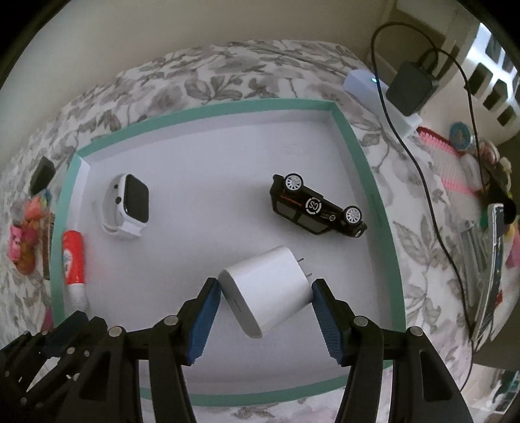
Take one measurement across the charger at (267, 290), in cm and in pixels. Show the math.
True size ≈ 3.9 cm
Endpoints: (249, 258), (284, 321)
Size in pixels = sqrt((284 - 249)^2 + (321 - 258)^2) = 72 px
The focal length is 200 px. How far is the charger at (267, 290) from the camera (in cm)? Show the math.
Depth = focal length * true size / size in pixels = 200 * 3.9 / 72 = 10.8 cm
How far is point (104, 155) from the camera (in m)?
0.163
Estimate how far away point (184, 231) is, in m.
0.148
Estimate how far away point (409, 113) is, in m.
0.163
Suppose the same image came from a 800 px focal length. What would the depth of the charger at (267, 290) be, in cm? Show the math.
Depth = focal length * true size / size in pixels = 800 * 3.9 / 72 = 43.3 cm
